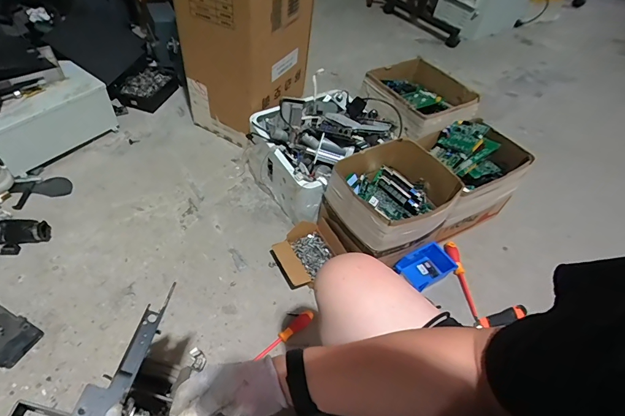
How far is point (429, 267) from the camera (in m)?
1.040
